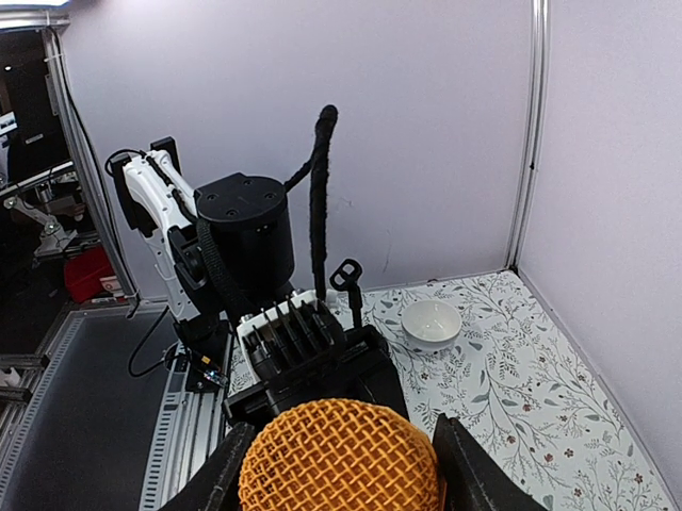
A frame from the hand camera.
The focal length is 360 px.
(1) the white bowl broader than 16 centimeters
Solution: no
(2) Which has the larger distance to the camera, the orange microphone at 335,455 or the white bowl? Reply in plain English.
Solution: The white bowl, by depth.
